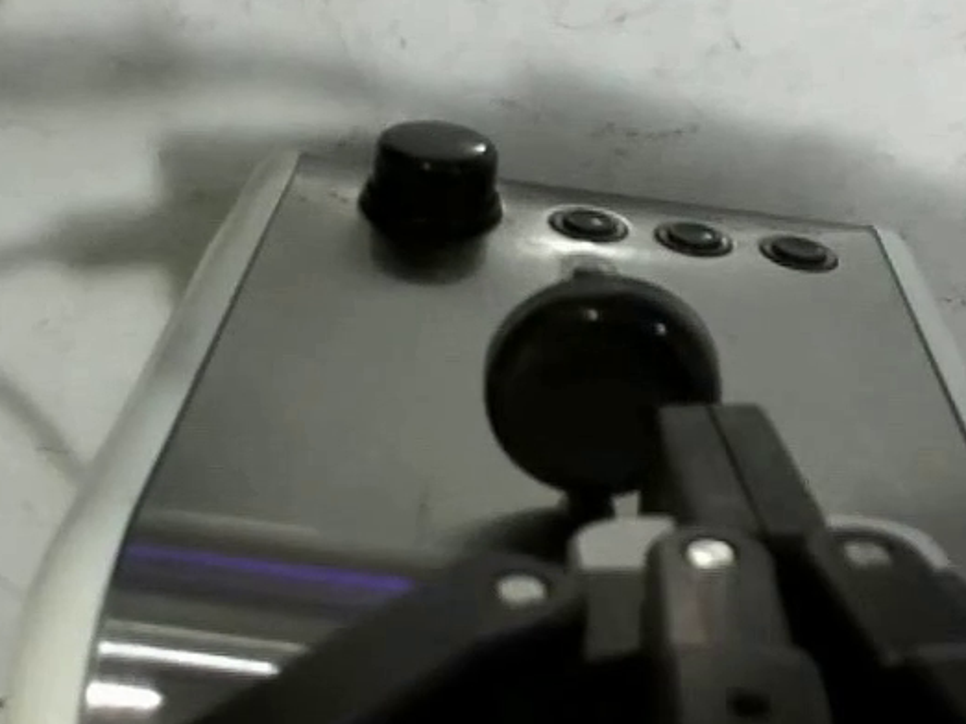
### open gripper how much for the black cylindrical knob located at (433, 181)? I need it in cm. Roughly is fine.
3 cm or so.

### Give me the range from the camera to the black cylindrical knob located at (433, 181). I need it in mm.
The depth is 267 mm.

